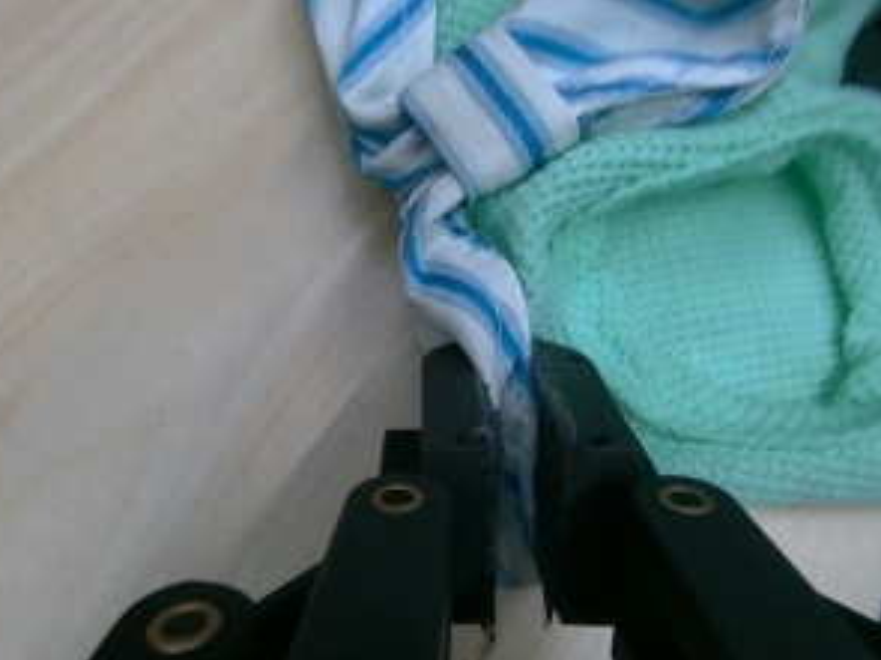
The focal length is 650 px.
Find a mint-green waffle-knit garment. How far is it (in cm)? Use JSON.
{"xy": [751, 249], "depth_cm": 11.3}
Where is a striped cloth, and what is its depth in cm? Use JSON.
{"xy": [592, 64], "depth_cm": 9.8}
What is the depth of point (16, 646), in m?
0.10
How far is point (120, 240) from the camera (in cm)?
12.3
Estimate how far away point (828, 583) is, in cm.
11.4
